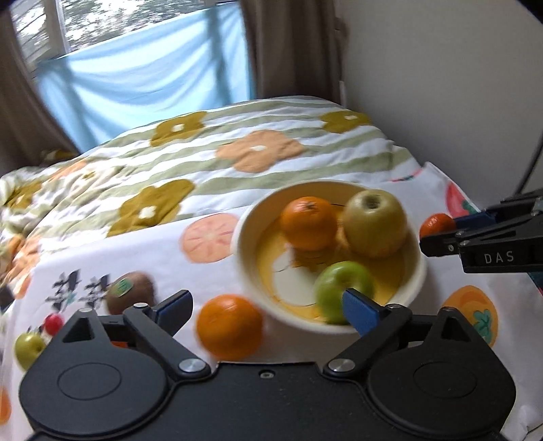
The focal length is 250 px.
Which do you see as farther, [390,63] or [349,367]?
[390,63]

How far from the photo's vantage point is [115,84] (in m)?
1.084

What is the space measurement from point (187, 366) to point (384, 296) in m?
0.214

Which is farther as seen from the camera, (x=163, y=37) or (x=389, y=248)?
(x=163, y=37)

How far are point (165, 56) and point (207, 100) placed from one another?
1.287ft

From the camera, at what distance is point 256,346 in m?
0.192

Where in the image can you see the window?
(68, 24)

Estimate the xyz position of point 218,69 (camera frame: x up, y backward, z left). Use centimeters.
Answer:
(97.5, -122.9, 28.4)

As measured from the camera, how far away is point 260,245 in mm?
281

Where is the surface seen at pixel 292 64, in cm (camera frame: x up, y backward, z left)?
(94.0, -114.9, -13.6)

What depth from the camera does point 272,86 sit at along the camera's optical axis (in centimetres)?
123.4

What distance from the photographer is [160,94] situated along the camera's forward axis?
1.227m

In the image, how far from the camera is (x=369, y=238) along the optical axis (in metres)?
0.231

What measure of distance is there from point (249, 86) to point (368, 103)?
70.1cm

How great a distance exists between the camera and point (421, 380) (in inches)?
1.92

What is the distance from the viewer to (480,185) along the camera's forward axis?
589mm

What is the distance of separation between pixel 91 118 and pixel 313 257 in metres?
1.637

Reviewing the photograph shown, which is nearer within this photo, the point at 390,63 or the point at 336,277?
the point at 336,277
